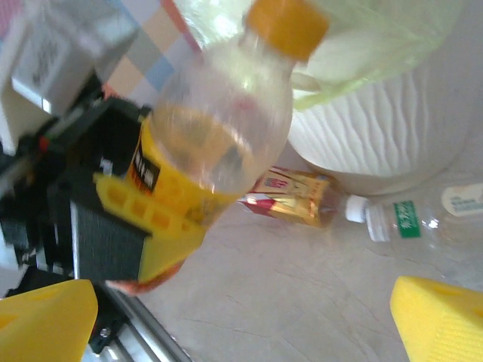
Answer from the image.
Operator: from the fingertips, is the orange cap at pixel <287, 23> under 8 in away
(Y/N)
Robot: Y
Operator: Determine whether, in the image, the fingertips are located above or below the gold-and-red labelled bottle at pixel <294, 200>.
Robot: In the image, the fingertips are below the gold-and-red labelled bottle at pixel <294, 200>.
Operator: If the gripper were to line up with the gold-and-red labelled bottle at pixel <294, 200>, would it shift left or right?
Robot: For the gold-and-red labelled bottle at pixel <294, 200>, it's right.
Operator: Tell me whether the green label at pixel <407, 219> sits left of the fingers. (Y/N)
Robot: N
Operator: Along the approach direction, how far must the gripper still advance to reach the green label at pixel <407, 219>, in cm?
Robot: Something like 18.7 cm.
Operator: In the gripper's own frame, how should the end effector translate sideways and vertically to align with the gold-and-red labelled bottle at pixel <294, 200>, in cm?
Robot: The in-plane displacement from the gripper axis to the gold-and-red labelled bottle at pixel <294, 200> amounts to 6.7 cm to the right and 10.9 cm down.
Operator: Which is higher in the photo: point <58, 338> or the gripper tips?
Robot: The gripper tips are higher in the photo.
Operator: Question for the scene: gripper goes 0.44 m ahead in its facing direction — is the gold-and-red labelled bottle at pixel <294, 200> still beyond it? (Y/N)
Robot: N
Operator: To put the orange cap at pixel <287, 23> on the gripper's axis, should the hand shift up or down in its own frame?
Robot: In the gripper's own frame, pointing straight at the orange cap at pixel <287, 23> requires the gripper to move up.
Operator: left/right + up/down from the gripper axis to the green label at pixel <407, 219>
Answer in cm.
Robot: To line the gripper up with the green label at pixel <407, 219> in its own frame, it should move 17.1 cm to the right and 9.5 cm down.
